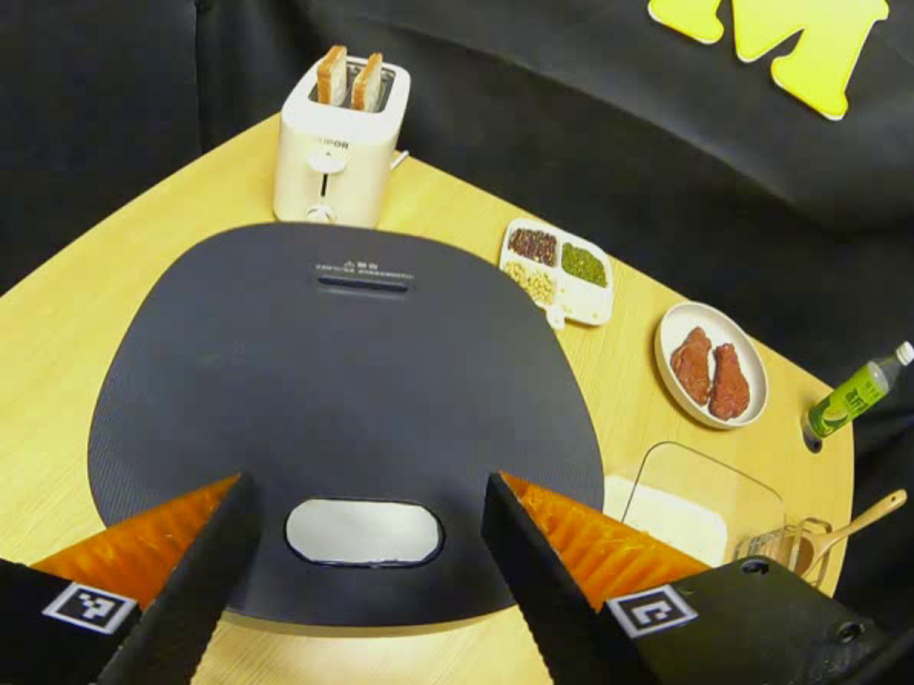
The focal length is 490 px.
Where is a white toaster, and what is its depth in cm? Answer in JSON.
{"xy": [339, 140], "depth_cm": 45.3}
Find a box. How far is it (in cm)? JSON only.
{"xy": [692, 488], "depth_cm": 37.1}
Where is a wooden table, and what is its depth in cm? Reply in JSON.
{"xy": [26, 403], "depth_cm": 33.8}
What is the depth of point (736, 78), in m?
0.525
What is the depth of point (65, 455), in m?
0.319
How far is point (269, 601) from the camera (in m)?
0.140
